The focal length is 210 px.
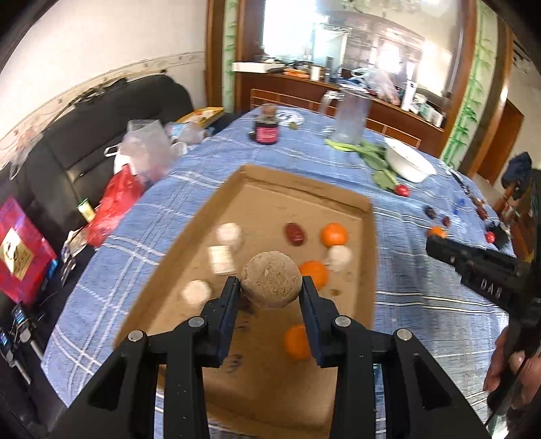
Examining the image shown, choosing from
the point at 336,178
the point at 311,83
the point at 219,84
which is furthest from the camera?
the point at 219,84

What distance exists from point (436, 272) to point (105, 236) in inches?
32.18

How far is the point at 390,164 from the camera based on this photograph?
404 mm

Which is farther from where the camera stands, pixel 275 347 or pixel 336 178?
pixel 336 178

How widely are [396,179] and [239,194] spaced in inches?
13.47

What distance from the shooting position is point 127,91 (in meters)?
0.70

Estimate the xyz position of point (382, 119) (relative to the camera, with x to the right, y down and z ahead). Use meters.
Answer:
(0.544, -0.521, 0.791)

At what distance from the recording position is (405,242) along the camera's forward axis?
273 mm

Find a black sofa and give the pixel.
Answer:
[85,141]

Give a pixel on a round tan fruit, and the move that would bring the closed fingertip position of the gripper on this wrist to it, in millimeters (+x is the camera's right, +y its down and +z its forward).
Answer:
[271,279], offset (1, -7, -25)

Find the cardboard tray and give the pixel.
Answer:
(304, 189)

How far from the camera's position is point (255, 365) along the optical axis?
15.7 cm

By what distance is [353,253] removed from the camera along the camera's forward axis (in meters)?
0.25

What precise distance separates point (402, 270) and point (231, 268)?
0.22 m

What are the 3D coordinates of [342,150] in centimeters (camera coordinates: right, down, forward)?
(17.3, -18.3, 44.9)

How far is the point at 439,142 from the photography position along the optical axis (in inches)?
28.20

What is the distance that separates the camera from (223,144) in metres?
0.40

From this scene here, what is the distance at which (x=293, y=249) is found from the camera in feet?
0.81

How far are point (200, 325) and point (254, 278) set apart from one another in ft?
0.14

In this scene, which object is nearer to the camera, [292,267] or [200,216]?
[292,267]
